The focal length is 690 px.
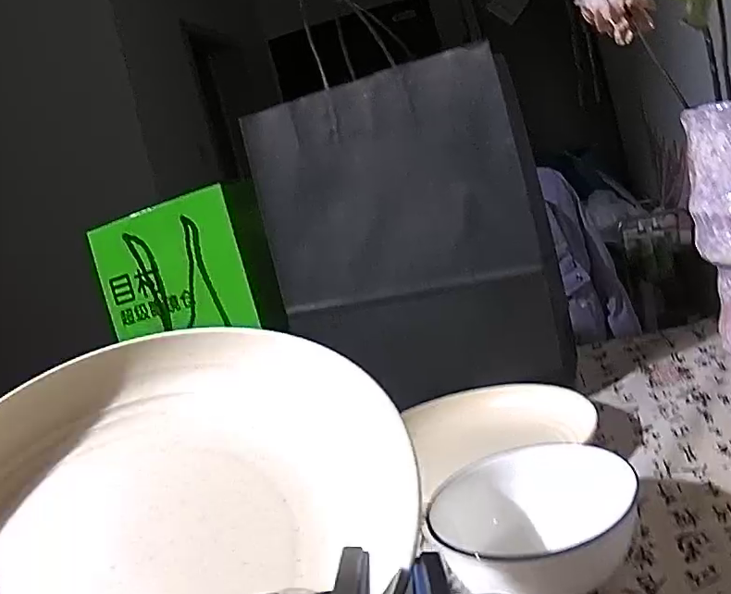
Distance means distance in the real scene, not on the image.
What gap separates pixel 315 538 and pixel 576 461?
25.4 cm

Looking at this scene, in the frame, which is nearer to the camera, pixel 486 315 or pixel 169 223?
pixel 486 315

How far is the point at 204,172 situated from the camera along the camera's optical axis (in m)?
3.467

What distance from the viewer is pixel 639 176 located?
272.3 centimetres

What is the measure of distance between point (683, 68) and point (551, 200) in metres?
0.920

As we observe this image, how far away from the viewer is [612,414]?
55.4cm

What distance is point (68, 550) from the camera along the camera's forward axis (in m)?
0.188

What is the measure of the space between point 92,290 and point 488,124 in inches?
109.45

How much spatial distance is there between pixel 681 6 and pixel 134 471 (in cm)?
191.3

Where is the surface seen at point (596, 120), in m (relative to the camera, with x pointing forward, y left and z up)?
(3.004, -1.050, 0.843)

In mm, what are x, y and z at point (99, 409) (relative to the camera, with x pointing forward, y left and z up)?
(229, 95, -37)

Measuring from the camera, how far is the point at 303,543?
6.85 inches

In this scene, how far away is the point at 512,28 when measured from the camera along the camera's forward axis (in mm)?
2975

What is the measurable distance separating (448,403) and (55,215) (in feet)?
9.223

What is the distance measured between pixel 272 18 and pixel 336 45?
479mm

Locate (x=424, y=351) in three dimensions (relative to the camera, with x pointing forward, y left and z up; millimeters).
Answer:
(633, -54, -50)

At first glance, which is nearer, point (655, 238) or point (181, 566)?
point (181, 566)

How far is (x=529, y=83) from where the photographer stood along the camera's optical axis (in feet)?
9.975

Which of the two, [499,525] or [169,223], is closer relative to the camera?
[499,525]

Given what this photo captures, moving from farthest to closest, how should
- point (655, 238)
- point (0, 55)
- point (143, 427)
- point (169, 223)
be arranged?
1. point (0, 55)
2. point (655, 238)
3. point (169, 223)
4. point (143, 427)

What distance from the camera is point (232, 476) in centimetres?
19.8

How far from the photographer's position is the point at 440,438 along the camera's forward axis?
23.27 inches

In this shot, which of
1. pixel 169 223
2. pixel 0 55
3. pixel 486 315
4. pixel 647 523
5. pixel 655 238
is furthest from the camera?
pixel 0 55
